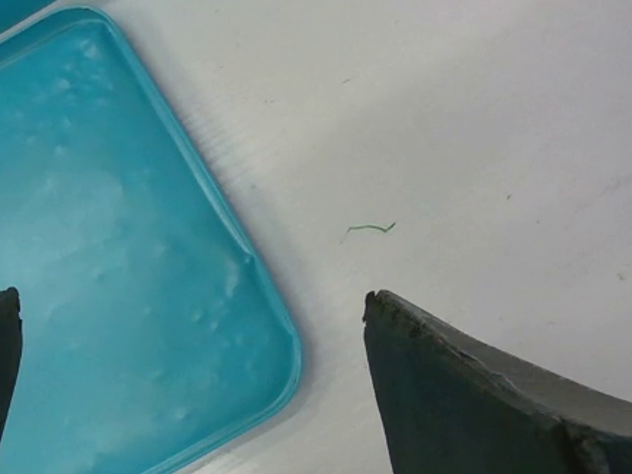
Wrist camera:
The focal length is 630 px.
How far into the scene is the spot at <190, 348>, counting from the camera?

0.230 m

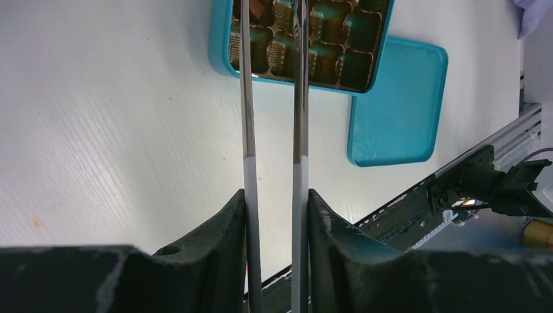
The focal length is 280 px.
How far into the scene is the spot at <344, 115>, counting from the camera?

0.391 m

